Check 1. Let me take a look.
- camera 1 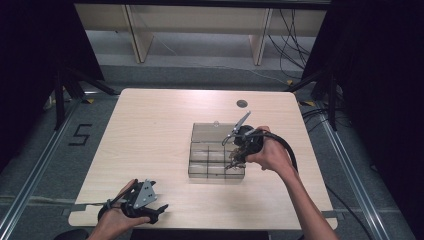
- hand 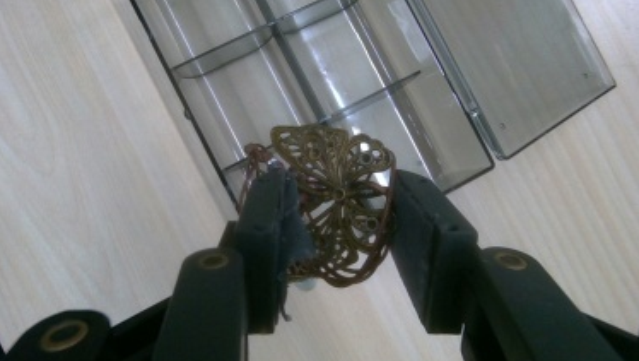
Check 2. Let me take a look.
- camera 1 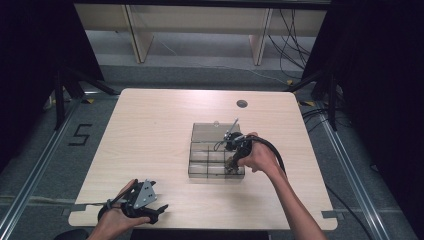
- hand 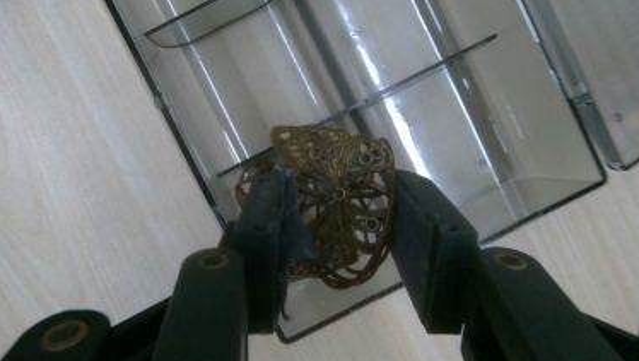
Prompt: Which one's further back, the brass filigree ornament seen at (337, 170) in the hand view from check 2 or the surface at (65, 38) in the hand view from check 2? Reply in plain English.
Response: Of the brass filigree ornament seen at (337, 170) in the hand view from check 2 and the surface at (65, 38) in the hand view from check 2, the camera is farther from the surface at (65, 38) in the hand view from check 2.

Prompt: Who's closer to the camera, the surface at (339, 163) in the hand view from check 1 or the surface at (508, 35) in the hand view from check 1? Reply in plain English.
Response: Between the surface at (339, 163) in the hand view from check 1 and the surface at (508, 35) in the hand view from check 1, the lens is nearest to the surface at (339, 163) in the hand view from check 1.

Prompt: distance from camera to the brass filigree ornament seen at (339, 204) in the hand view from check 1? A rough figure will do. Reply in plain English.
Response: Looking through the camera, the brass filigree ornament seen at (339, 204) in the hand view from check 1 is about 4 inches away.

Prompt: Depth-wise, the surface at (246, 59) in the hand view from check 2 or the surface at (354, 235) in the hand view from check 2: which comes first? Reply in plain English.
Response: Looking at the surface at (246, 59) in the hand view from check 2 and the surface at (354, 235) in the hand view from check 2, the camera sits closer to the surface at (354, 235) in the hand view from check 2.

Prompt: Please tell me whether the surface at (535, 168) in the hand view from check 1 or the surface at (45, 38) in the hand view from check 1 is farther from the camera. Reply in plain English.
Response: Of the surface at (535, 168) in the hand view from check 1 and the surface at (45, 38) in the hand view from check 1, the one farther from the camera is the surface at (535, 168) in the hand view from check 1.

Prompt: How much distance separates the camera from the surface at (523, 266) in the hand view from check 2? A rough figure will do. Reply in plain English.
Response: The distance from the camera to the surface at (523, 266) in the hand view from check 2 is 3 inches.

